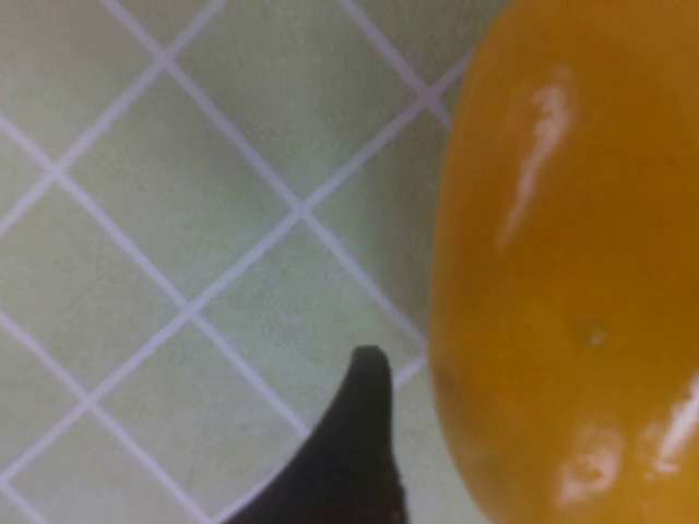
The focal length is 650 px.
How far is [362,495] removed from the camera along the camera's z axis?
7.5 centimetres

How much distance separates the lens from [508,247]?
0.11 m

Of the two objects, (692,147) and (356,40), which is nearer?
(692,147)

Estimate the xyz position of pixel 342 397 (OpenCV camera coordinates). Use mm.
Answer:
(0, 20, 100)

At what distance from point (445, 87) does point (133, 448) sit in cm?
12.6

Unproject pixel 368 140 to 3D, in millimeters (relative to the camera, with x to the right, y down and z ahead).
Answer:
(7, -31, 156)

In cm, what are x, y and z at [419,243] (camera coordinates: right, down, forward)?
(1.9, -0.6, 16.0)

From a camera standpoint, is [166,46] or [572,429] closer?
[572,429]

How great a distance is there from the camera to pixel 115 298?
0.568ft

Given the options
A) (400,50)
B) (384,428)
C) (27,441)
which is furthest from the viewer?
(27,441)

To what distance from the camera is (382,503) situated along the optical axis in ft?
0.27

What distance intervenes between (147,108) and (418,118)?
0.07 metres

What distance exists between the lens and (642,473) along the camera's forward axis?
0.332 ft

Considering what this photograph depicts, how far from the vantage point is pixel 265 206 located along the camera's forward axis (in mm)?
163

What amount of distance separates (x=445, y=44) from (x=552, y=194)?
6.2 centimetres

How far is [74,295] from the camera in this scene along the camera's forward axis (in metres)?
0.17

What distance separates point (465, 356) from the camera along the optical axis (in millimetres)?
115

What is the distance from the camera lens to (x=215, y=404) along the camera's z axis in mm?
177

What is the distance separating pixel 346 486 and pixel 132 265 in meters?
0.11

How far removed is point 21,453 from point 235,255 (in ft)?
0.29

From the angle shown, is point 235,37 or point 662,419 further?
point 235,37

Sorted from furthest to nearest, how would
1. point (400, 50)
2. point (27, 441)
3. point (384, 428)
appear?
point (27, 441)
point (400, 50)
point (384, 428)
